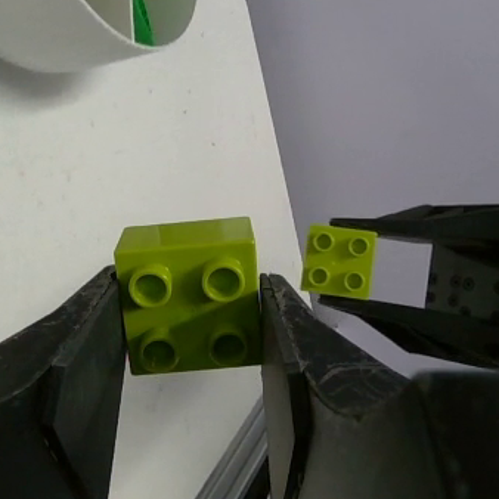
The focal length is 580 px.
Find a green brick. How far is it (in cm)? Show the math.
Pixel: (186, 273)
Edge pixels: (182, 224), (195, 369)
Size in pixels = √((195 − 182)² + (369 − 224)²) = 146 px
Actual size ≈ 3.6 cm
Distance = focal length × actual size / size in pixels = 580 × 3.6 / 146 = 14.3 cm
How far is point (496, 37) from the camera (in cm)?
61.1
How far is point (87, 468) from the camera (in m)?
0.096
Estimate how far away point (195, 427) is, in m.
0.488
